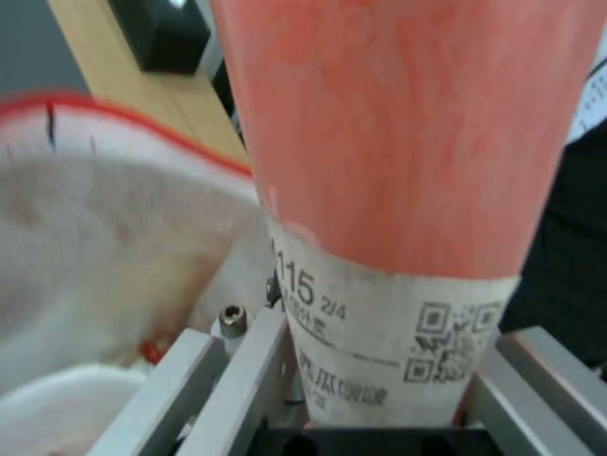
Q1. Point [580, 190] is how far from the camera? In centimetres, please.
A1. 56.9

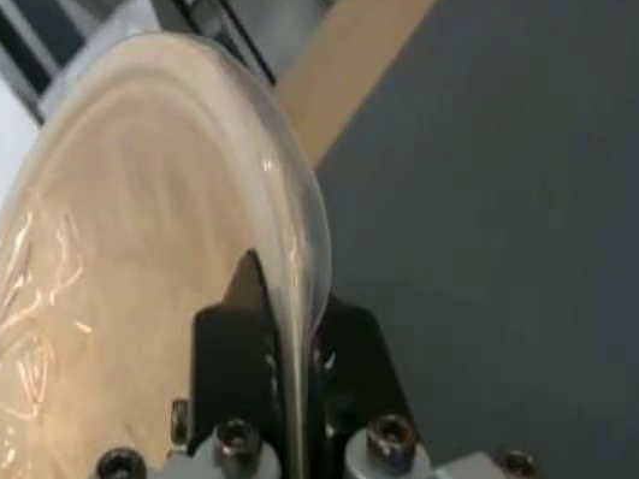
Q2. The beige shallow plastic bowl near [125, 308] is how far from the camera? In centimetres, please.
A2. 18.7

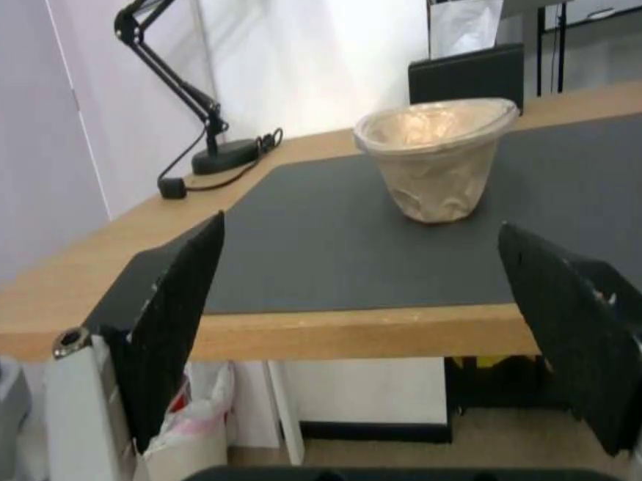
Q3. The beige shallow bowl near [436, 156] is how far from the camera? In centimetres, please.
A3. 25.7

